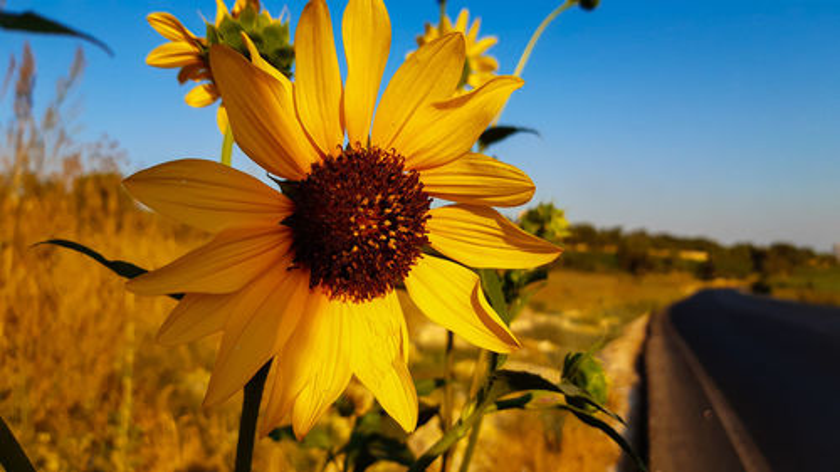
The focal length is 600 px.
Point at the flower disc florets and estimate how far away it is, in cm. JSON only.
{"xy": [358, 222], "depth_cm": 14.5}
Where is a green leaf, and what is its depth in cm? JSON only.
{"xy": [106, 262], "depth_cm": 12.3}
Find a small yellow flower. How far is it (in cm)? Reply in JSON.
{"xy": [474, 47], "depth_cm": 41.9}
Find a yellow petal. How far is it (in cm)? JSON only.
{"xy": [209, 195], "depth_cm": 11.7}
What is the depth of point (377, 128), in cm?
14.1
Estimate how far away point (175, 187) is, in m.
0.112
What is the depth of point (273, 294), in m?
0.132
